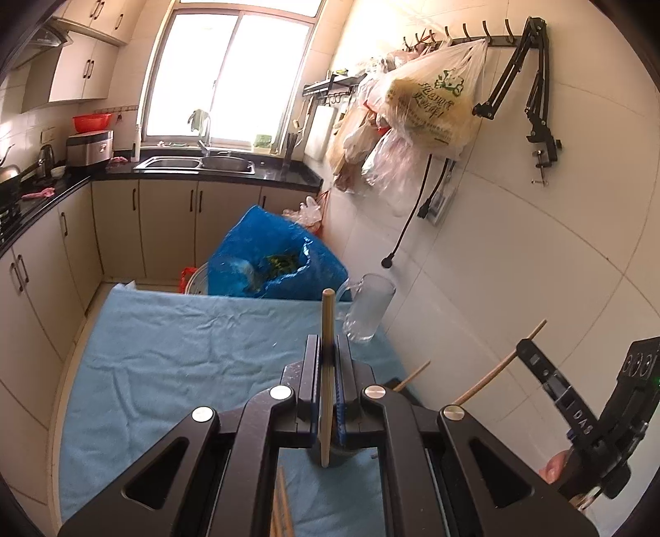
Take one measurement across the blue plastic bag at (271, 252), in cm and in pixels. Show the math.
Actual size ≈ 39.3 cm
Opposite edges: (217, 249), (335, 256)
Apparent size = √((335 - 217)² + (256 - 249)²) = 118 px
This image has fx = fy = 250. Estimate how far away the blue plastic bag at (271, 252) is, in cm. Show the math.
Distance from the camera = focal length × actual size / apparent size = 250 × 39.3 / 118 = 83.3 cm
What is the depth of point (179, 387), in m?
0.358
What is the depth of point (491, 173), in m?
0.451
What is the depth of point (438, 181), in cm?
59.1
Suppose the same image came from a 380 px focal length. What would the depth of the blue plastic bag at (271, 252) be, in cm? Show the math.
Distance from the camera = focal length × actual size / apparent size = 380 × 39.3 / 118 = 126.6 cm
